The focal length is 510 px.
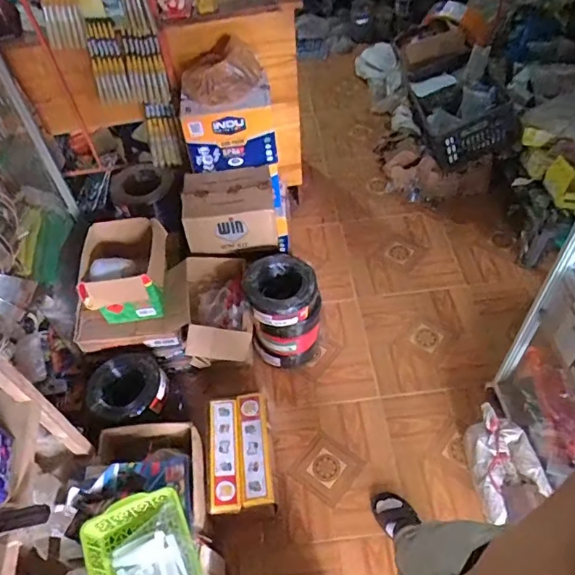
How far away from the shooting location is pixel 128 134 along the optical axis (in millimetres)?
2331

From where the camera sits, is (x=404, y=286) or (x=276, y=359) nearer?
(x=276, y=359)

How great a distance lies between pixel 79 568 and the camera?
105.7 cm

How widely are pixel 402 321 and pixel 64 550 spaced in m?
1.17

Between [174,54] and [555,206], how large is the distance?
139.1 centimetres

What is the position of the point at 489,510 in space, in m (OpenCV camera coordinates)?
(0.500, 0.553, 1.248)

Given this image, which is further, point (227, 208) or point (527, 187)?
point (527, 187)

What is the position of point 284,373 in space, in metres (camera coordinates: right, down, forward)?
(-0.009, 0.279, 1.643)

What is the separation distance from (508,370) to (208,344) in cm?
85.9

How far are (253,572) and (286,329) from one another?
2.095ft

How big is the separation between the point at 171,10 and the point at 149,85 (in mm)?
223

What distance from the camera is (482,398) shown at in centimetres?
160.2

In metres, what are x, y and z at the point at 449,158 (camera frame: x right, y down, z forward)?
(0.611, -0.483, 1.964)

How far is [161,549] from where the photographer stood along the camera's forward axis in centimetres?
106.8

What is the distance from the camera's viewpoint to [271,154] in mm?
1640

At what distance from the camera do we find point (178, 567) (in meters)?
1.05

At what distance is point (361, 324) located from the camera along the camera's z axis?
1728mm

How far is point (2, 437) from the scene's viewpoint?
907mm

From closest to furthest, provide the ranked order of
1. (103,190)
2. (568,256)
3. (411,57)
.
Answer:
(568,256), (103,190), (411,57)

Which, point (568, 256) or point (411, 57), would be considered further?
point (411, 57)

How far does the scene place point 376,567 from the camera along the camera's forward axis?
1.28 meters

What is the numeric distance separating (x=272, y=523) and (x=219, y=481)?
20.2 cm

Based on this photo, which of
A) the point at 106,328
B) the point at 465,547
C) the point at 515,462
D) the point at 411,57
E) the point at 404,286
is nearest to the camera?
the point at 465,547
